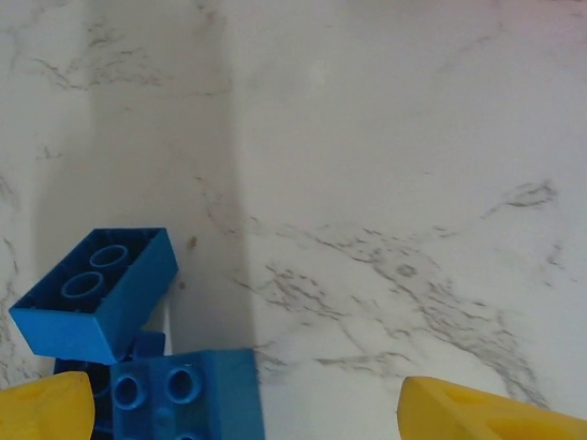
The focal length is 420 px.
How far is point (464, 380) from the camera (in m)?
0.125
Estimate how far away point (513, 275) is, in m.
0.127
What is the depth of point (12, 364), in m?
0.177
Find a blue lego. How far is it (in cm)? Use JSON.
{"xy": [83, 313], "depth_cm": 11.7}
